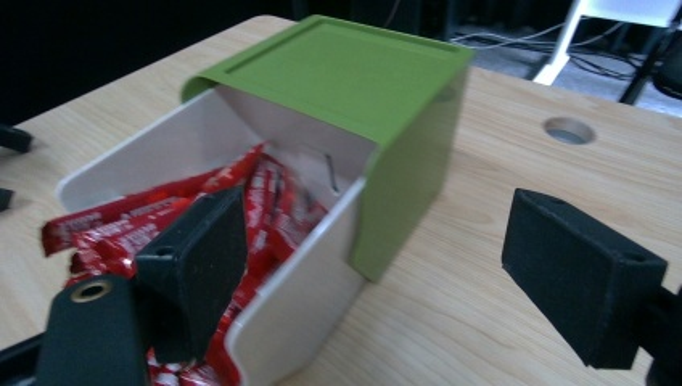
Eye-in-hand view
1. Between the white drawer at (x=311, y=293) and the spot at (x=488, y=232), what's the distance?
17.6 centimeters
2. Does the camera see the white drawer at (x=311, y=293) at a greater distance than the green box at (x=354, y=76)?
no
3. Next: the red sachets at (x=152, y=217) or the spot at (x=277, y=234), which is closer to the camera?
the spot at (x=277, y=234)
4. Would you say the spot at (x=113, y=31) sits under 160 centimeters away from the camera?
yes
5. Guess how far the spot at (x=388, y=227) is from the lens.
22.2 centimeters
